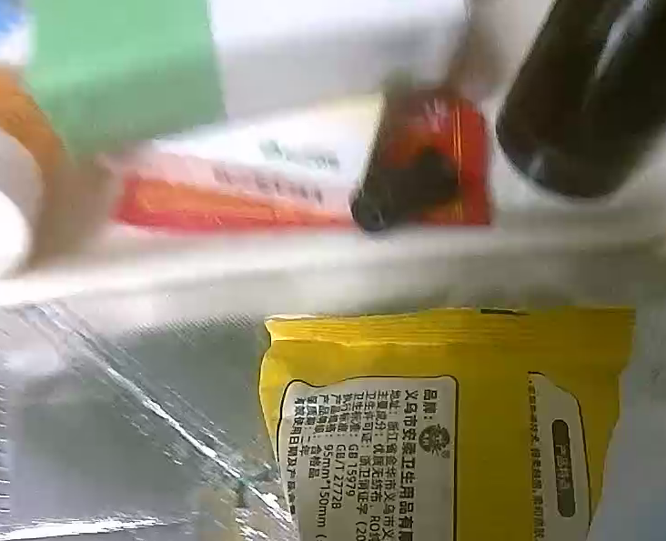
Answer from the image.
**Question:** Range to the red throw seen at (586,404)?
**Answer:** I don't see the red throw anywhere in the frame.

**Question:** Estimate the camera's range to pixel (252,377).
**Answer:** approximately 22.9 cm

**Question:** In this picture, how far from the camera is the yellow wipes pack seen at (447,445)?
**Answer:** approximately 12.1 cm

